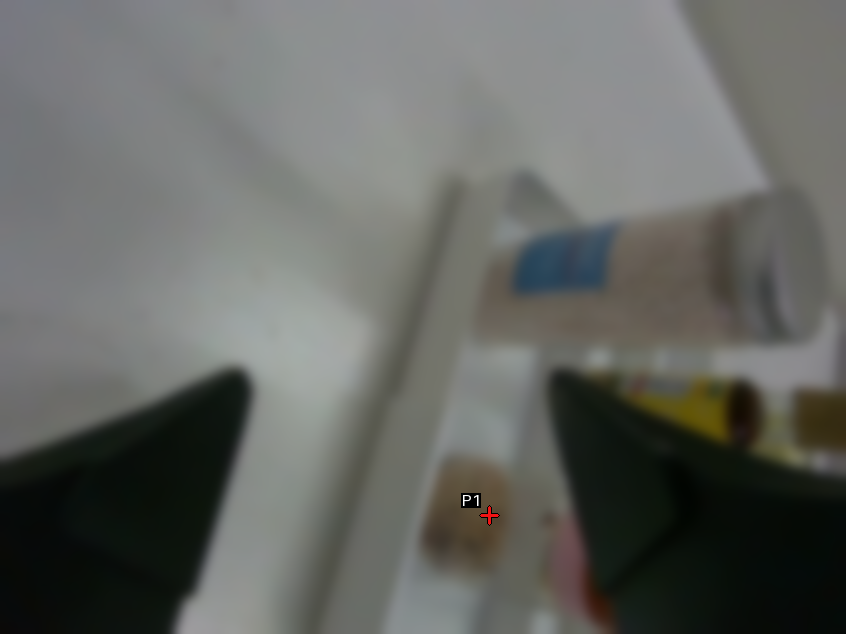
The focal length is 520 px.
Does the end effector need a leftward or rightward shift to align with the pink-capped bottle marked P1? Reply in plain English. Right, I think.
